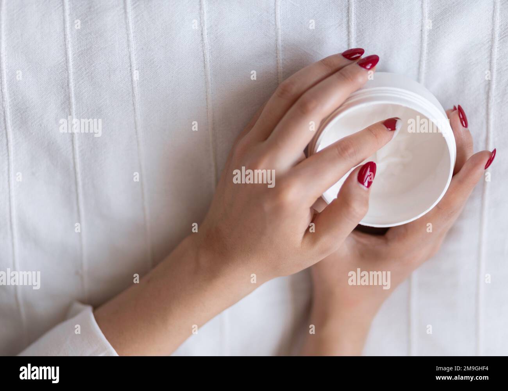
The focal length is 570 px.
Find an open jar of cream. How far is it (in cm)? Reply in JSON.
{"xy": [405, 151], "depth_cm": 35.6}
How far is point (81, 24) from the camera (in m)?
0.36
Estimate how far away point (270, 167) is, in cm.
31.9
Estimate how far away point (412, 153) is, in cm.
35.6
